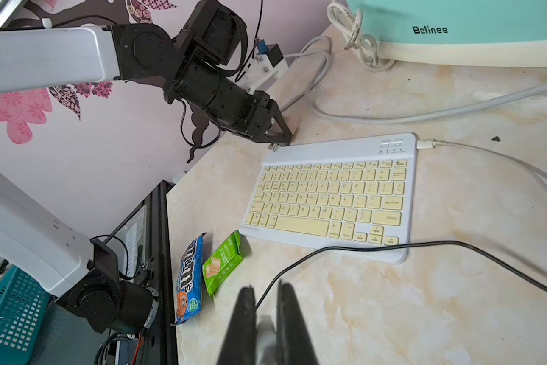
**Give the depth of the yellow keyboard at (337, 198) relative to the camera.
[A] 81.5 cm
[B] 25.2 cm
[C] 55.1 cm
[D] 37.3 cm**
D

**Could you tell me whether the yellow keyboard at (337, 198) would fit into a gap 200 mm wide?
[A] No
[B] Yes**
B

